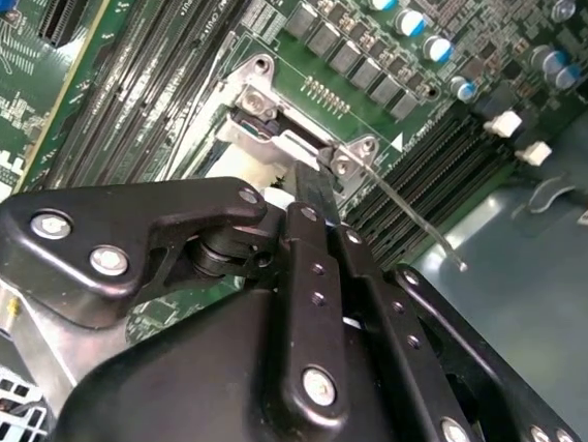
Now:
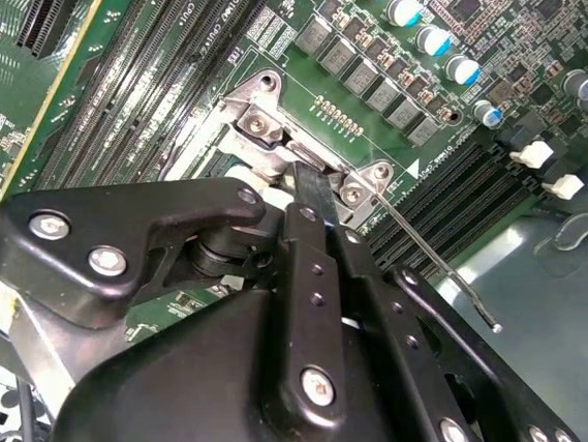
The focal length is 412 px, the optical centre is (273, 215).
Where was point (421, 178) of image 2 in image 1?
[405, 151]
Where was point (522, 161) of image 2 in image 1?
[494, 131]
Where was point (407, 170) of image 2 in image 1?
[392, 143]
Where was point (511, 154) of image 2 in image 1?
[484, 125]
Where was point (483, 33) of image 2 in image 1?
[454, 15]
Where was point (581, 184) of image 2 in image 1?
[549, 151]
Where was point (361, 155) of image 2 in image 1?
[348, 131]
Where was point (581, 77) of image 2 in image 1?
[546, 52]
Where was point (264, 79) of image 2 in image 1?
[258, 62]
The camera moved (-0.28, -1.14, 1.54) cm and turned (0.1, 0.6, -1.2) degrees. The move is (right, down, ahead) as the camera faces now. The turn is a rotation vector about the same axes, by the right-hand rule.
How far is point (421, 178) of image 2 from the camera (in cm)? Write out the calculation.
Match in image 1: (405, 151)
Lens distortion: small
Corrected for the turn = (405, 151) rotated by (-0.1, -0.6, 1.2) degrees = (402, 155)
Shift in y = 155 − 178 = -23 px
Pixels from centre = 155 − 215 = -60 px
Depth = (focal length × move down − pixels from centre × move ahead) ÷ shift = (412 × (-1.14) − (-60) × 1.54) ÷ (-23) = (-469.68 − (-92.4)) ÷ (-23) = -377.28 ÷ (-23) = 16.4 cm
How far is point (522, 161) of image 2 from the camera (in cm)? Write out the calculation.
Match in image 1: (494, 131)
Lens distortion: small
Corrected for the turn = (494, 131) rotated by (-0.1, -0.6, 1.2) degrees = (490, 137)
Shift in x = 490 − 522 = -32 px
Pixels from centre = 490 − 273 = 217 px
Depth = (focal length × move right − pixels from centre × move ahead) ÷ shift = (412 × (-0.28) − 217 × 1.54) ÷ (-32) = (-115.36 − 334.18) ÷ (-32) = -449.54 ÷ (-32) = 14.0 cm
